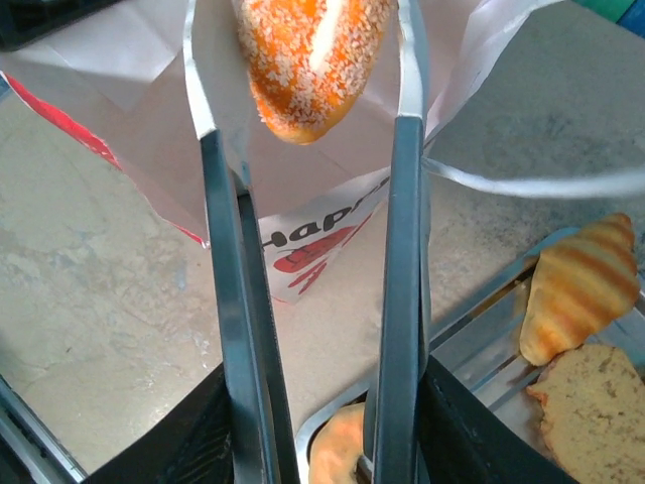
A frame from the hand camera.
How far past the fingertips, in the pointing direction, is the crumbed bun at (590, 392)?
6.3 inches.

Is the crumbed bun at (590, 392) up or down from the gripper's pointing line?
Down.

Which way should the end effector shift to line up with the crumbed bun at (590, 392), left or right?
Right.

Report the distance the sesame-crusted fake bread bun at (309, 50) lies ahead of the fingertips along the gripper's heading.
2.8 inches.

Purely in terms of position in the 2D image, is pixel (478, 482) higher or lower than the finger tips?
Lower.

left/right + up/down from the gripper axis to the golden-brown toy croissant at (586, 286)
Right: 8.3 inches and down: 4.3 inches.

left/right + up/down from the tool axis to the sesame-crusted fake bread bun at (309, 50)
Left: 0.3 inches and up: 2.7 inches.

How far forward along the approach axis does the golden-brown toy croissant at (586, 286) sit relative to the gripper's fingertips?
7.8 inches.

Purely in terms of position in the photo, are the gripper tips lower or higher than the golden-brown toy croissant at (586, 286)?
Lower.

